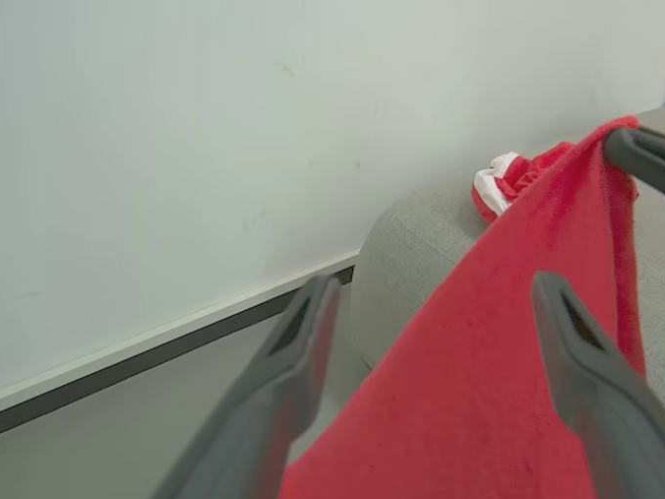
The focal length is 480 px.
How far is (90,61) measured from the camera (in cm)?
56.5

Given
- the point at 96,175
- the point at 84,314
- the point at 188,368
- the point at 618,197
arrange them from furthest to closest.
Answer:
the point at 188,368 > the point at 84,314 > the point at 96,175 > the point at 618,197

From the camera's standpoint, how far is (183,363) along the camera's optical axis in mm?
830

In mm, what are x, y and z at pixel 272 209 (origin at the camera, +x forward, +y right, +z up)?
(801, -91, 65)

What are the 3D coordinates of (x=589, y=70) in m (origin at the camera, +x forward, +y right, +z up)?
(1.105, 0.641, 0.454)

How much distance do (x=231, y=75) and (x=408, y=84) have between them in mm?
313

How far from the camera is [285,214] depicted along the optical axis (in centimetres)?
82.1

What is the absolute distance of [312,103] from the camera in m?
0.74

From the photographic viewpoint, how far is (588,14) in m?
0.99

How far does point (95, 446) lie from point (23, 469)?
85 mm

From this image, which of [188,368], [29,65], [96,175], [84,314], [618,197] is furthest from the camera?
[188,368]

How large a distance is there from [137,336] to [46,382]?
0.12 meters

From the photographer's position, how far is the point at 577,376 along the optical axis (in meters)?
0.07

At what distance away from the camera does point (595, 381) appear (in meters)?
0.07

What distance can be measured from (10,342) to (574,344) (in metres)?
0.76

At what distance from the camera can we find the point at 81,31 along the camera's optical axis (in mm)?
546

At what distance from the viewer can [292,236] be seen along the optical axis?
2.798 ft

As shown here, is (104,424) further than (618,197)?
Yes

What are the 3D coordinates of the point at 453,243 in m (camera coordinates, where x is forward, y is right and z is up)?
(0.534, 0.137, 0.007)

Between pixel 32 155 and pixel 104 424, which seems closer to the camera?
pixel 32 155

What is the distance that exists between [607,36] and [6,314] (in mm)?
1297

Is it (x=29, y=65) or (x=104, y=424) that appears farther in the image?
(x=104, y=424)

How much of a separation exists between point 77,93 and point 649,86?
1.51 meters
